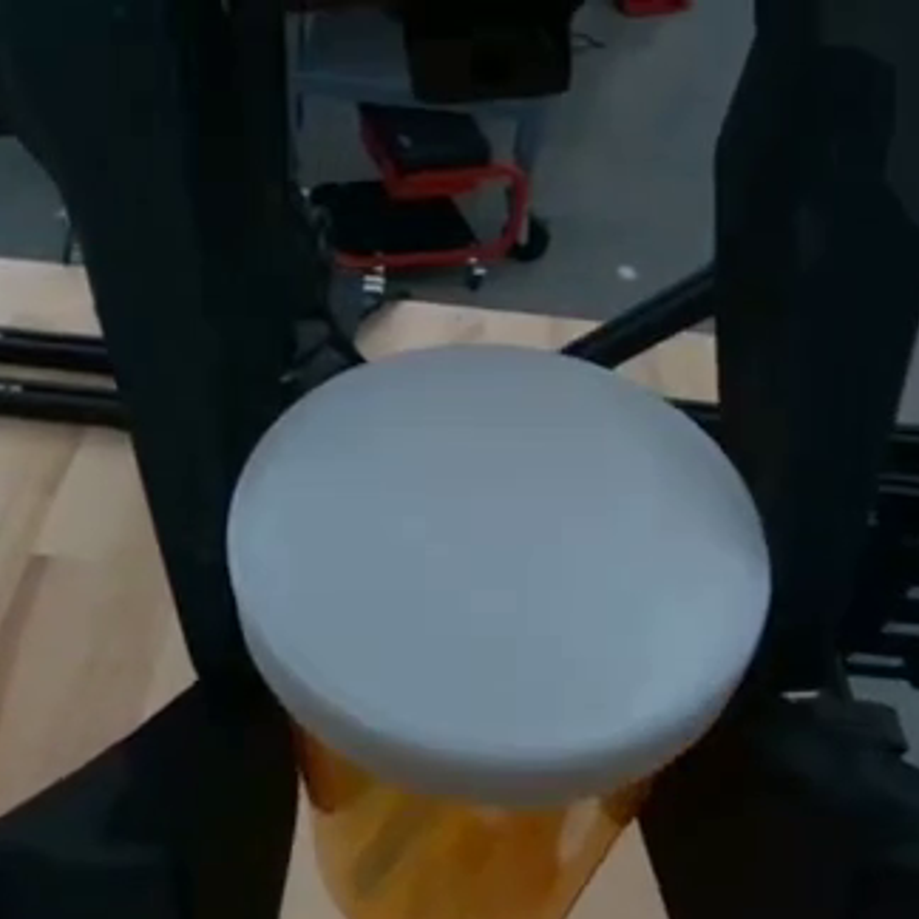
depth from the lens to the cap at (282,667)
Close to 7.1 cm.
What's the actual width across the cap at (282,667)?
Looks like 4.4 cm.
